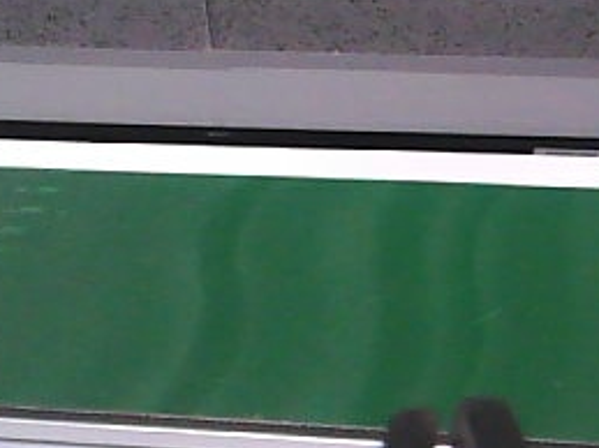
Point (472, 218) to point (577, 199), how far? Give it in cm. 4.1 cm
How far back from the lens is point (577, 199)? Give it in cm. 41.1 cm
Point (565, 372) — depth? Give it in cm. 32.1 cm
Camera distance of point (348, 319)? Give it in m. 0.356 m
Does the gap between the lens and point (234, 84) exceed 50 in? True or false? false
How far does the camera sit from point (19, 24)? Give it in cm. 63.6 cm
